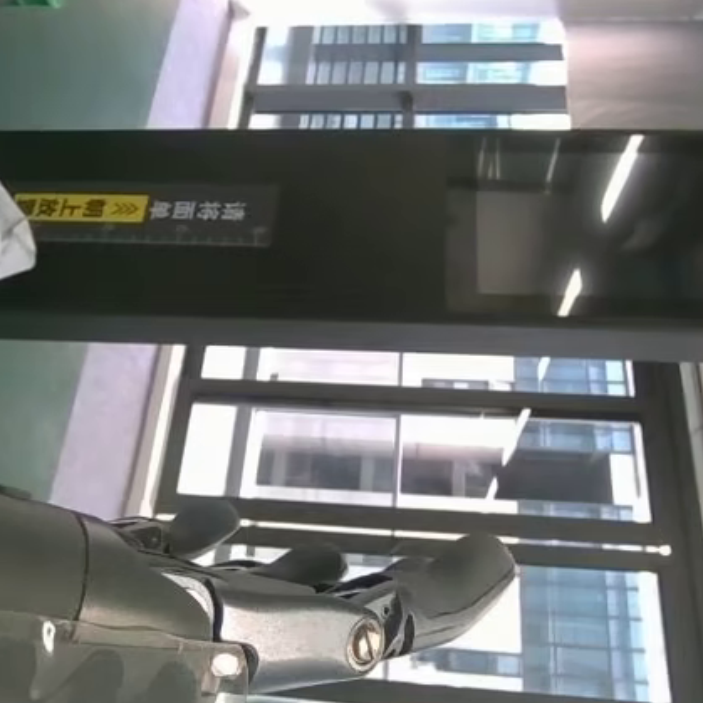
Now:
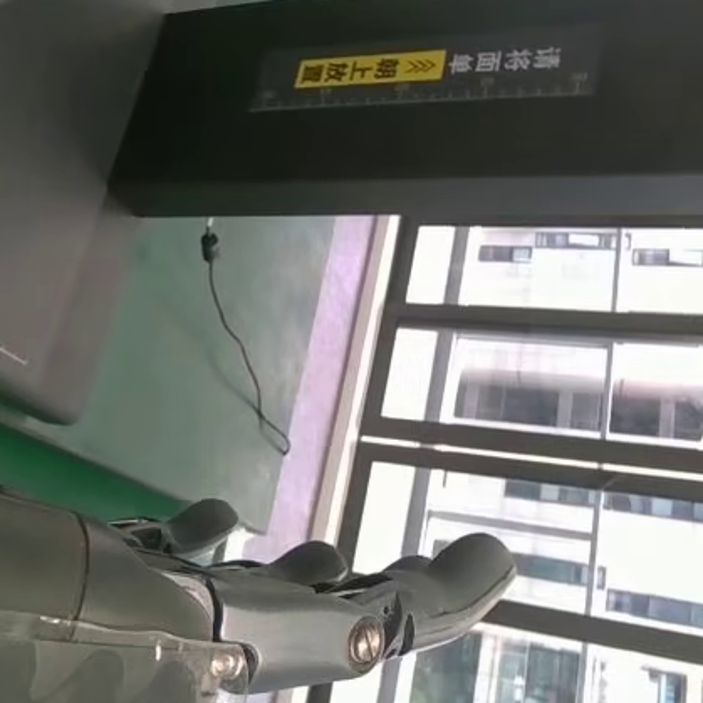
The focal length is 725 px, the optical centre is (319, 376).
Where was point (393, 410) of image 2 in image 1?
[190, 486]
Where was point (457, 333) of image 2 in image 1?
[255, 407]
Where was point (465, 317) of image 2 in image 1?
[262, 393]
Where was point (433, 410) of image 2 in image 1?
[234, 482]
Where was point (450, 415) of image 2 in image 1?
[253, 486]
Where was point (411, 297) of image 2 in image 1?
[207, 373]
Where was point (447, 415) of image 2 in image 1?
[248, 487]
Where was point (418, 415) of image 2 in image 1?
[218, 489]
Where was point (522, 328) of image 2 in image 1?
[315, 401]
